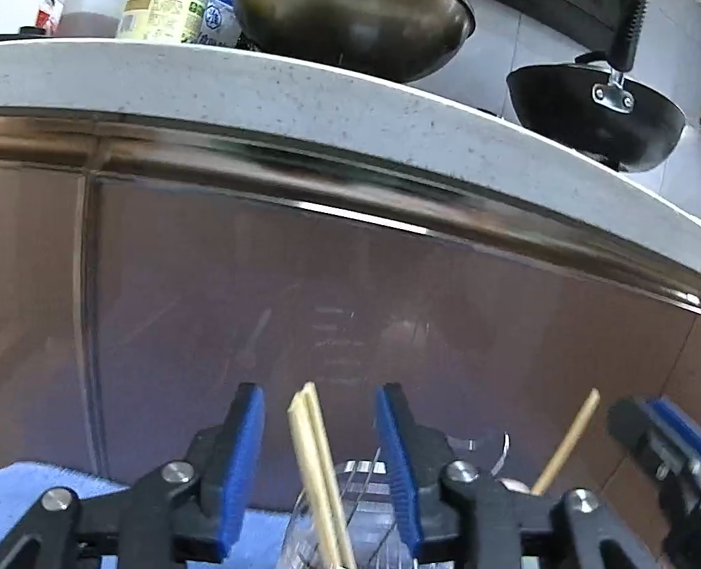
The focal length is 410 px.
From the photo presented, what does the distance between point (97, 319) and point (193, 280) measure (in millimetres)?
77

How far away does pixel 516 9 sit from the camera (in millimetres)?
693

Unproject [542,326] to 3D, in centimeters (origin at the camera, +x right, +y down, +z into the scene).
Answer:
(14.7, 3.2, 29.1)

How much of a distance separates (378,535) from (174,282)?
0.20m

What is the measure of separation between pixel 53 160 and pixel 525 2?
898 mm

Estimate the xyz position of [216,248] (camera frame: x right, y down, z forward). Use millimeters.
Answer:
(-79, -21, 234)

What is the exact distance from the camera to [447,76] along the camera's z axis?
748 millimetres

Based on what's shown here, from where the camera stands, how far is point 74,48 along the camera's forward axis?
6.61 inches

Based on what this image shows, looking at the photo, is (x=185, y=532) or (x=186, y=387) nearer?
(x=185, y=532)

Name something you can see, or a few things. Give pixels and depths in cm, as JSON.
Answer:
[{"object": "blue mat", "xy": [1, 517], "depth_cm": 19.5}]

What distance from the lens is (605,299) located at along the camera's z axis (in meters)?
0.29

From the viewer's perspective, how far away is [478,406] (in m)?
0.31

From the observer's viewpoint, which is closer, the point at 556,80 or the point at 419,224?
the point at 419,224

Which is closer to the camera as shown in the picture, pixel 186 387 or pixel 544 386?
pixel 186 387

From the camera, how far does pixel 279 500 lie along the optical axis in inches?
12.40

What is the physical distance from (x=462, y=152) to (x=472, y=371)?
158 millimetres

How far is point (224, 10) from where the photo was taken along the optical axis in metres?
0.49

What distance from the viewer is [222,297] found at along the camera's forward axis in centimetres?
24.5
